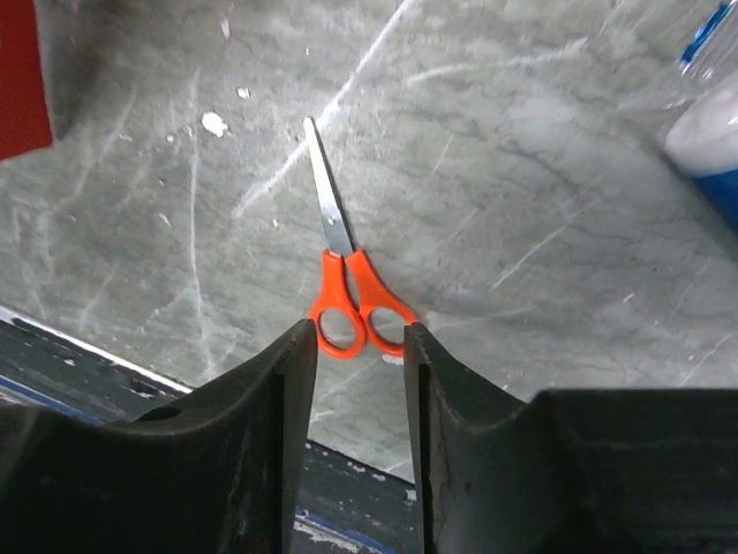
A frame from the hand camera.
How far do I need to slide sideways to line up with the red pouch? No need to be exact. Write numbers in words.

Left by eleven centimetres.

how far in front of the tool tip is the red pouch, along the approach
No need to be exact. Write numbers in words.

Four centimetres.

